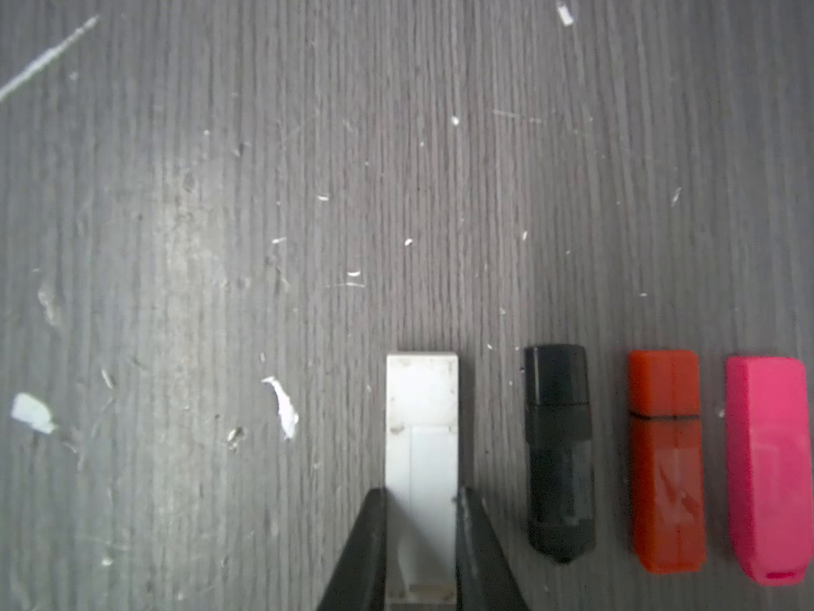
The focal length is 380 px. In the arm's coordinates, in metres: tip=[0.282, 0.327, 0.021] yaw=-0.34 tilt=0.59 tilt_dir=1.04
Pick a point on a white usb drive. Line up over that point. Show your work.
White usb drive: pixel (423, 418)
Going straight down, the gripper lands at: (427, 507)
Offset right in the image ≈ -0.002 m
Offset up in the image ≈ 0.021 m
Image right, in the arm's axes = (cos(yaw), sin(yaw)) = (cos(-0.34), sin(-0.34)) = (0.943, -0.333)
Image up, in the arm's axes = (-sin(yaw), cos(yaw)) = (0.333, 0.943)
Move = offset right * image right + offset up * image up = -0.002 * (0.943, -0.333) + 0.021 * (0.333, 0.943) = (0.005, 0.020) m
Goal = tip + move = (0.282, 0.327) + (0.005, 0.020) = (0.287, 0.347) m
Distance to move = sqrt(0.005^2 + 0.020^2) = 0.021 m
Lined up to begin with (within 0.02 m)? 0.021 >= 0.02, so no
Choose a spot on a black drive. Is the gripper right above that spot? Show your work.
Black drive: pixel (557, 454)
Going straight down, the gripper lands at: (427, 507)
Offset right in the image ≈ 0.034 m
Offset up in the image ≈ 0.011 m
Image right, in the arm's axes = (cos(yaw), sin(yaw)) = (cos(-0.34), sin(-0.34)) = (0.943, -0.333)
Image up, in the arm's axes = (-sin(yaw), cos(yaw)) = (0.333, 0.943)
Move = offset right * image right + offset up * image up = 0.034 * (0.943, -0.333) + 0.011 * (0.333, 0.943) = (0.036, -0.001) m
Goal = tip + move = (0.282, 0.327) + (0.036, -0.001) = (0.318, 0.326) m
Distance to move = sqrt(0.036^2 + (-0.001)^2) = 0.036 m
Lined up (within 0.02 m)? 0.036 >= 0.02, so no
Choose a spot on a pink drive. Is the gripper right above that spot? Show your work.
Pink drive: pixel (769, 464)
Going straight down, the gripper lands at: (427, 507)
Offset right in the image ≈ 0.094 m
Offset up in the image ≈ 0.008 m
Image right, in the arm's axes = (cos(yaw), sin(yaw)) = (cos(-0.34), sin(-0.34)) = (0.943, -0.333)
Image up, in the arm's axes = (-sin(yaw), cos(yaw)) = (0.333, 0.943)
Move = offset right * image right + offset up * image up = 0.094 * (0.943, -0.333) + 0.008 * (0.333, 0.943) = (0.091, -0.024) m
Goal = tip + move = (0.282, 0.327) + (0.091, -0.024) = (0.373, 0.303) m
Distance to move = sqrt(0.091^2 + (-0.024)^2) = 0.094 m
Lined up (within 0.02 m)? 0.094 >= 0.02, so no
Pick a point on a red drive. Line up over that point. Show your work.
Red drive: pixel (667, 458)
Going straight down, the gripper lands at: (427, 507)
Offset right in the image ≈ 0.065 m
Offset up in the image ≈ 0.009 m
Image right, in the arm's axes = (cos(yaw), sin(yaw)) = (cos(-0.34), sin(-0.34)) = (0.943, -0.333)
Image up, in the arm's axes = (-sin(yaw), cos(yaw)) = (0.333, 0.943)
Move = offset right * image right + offset up * image up = 0.065 * (0.943, -0.333) + 0.009 * (0.333, 0.943) = (0.064, -0.013) m
Goal = tip + move = (0.282, 0.327) + (0.064, -0.013) = (0.346, 0.314) m
Distance to move = sqrt(0.064^2 + (-0.013)^2) = 0.065 m
Lined up to begin with (within 0.02 m)? 0.065 >= 0.02, so no
